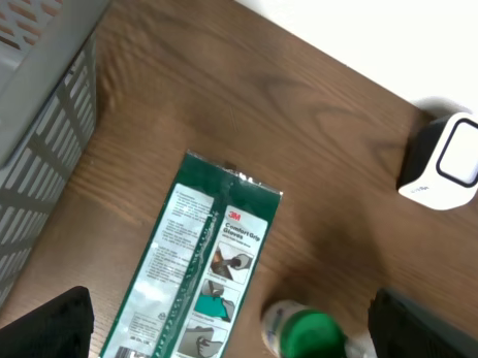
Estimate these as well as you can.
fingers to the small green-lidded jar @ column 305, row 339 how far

300mm

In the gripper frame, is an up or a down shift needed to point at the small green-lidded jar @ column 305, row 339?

Down

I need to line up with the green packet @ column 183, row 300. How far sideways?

Left: 55mm

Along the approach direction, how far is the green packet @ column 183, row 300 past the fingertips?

224mm

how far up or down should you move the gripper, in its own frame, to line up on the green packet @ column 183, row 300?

Down: 222mm

